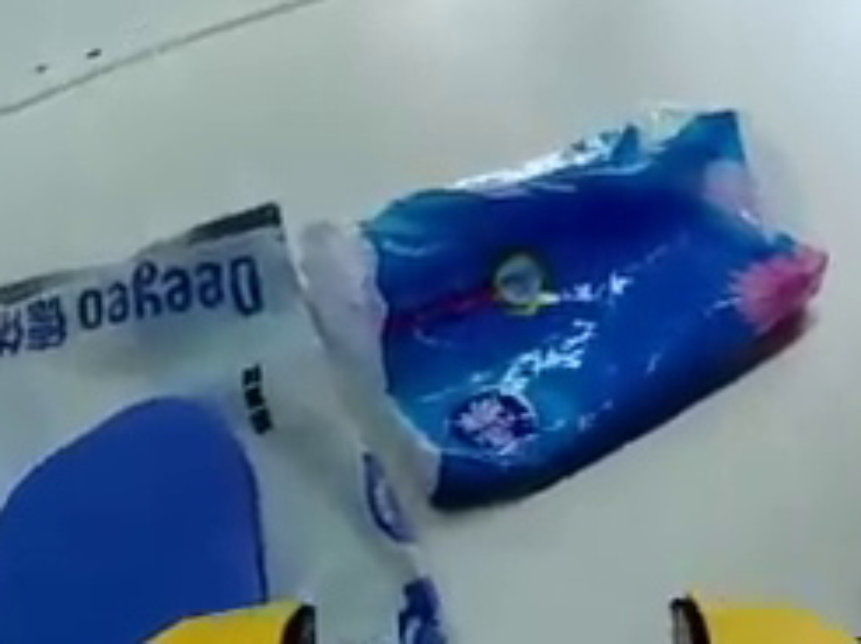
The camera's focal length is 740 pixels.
Before the grasp: does the blue tissue pack fit within a 0.1 m grip aperture? Answer yes or no.
Answer: Yes.
What's the camera depth reading for the white table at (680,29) (metres)? Answer in a sentence.
Answer: In camera coordinates, the white table has a depth of 0.370 m.
Range to the blue tissue pack (metres)? Answer in a sentence.
Answer: The camera sees the blue tissue pack at a depth of 0.203 m.
